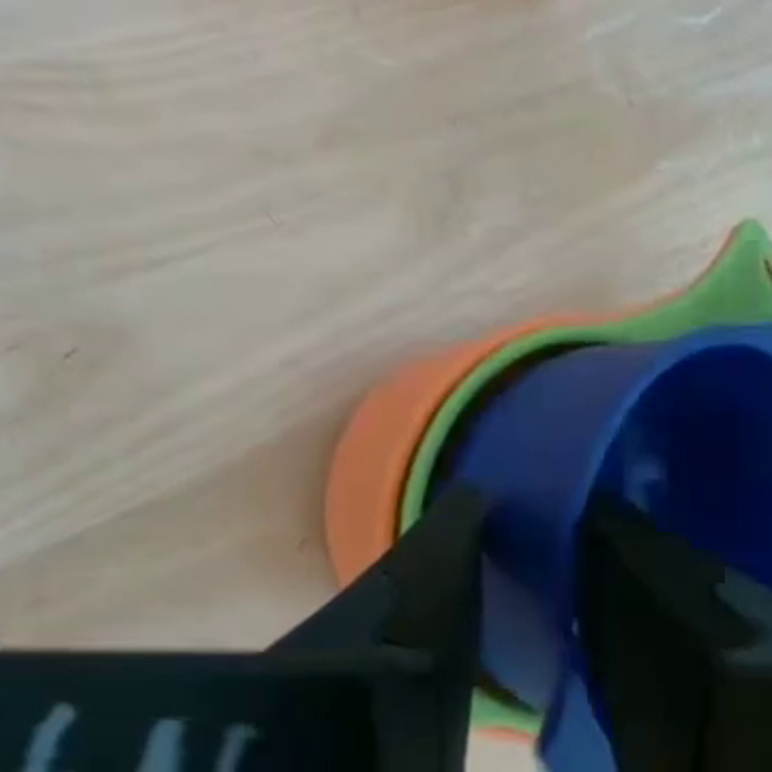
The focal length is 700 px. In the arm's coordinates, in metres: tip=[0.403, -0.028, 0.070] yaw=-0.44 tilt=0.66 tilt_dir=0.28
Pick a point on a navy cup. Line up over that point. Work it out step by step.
Navy cup: pixel (687, 459)
Where the gripper would land: (346, 479)
Error right in the picture ≈ 0.049 m
Error up in the picture ≈ 0.006 m
Picture right, in the arm's axes = (cos(yaw), sin(yaw)) = (cos(-0.44), sin(-0.44)) = (0.905, -0.426)
Picture up, in the arm's axes = (-sin(yaw), cos(yaw)) = (0.426, 0.905)
Move = error right × picture right + error up × picture up = 0.049 × (0.905, -0.426) + 0.006 × (0.426, 0.905) = (0.047, -0.015) m
Goal = tip + move = (0.403, -0.028) + (0.047, -0.015) = (0.450, -0.043) m
Length of the move = √(0.047² + (-0.015)²) = 0.049 m
Lined up before the move (within 0.02 m)? 0.049 ≥ 0.02, so no
